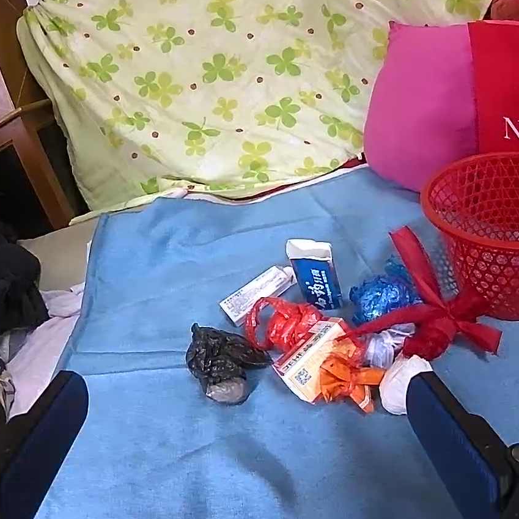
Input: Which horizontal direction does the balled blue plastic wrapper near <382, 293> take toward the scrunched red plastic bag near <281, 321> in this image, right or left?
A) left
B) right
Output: A
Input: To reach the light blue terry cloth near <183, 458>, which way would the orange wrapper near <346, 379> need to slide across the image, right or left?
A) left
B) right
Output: A
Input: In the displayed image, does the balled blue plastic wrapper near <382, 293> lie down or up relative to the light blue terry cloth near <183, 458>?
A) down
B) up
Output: B
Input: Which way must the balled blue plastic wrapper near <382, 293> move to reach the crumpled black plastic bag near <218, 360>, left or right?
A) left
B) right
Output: A
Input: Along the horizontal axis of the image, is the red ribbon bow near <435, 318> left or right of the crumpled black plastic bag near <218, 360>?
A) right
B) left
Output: A
